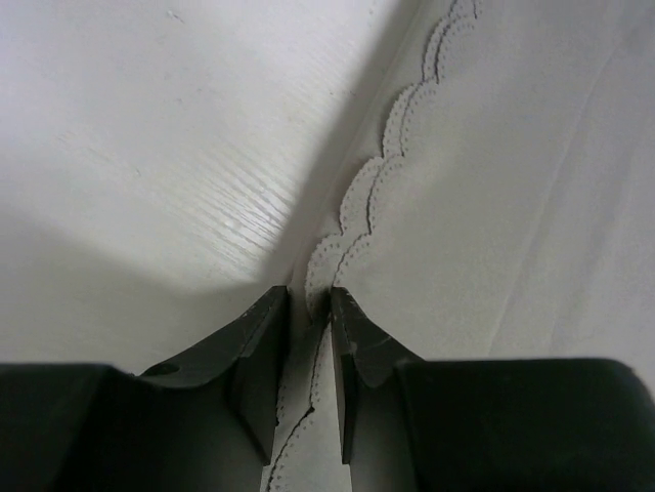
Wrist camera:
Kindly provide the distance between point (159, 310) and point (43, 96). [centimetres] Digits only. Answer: 7.6
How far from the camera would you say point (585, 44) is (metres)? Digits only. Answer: 0.214
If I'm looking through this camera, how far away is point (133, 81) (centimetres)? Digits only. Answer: 13.2
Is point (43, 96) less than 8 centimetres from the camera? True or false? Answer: False.
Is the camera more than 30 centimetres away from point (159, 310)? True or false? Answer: False.
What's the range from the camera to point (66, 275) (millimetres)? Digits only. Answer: 127
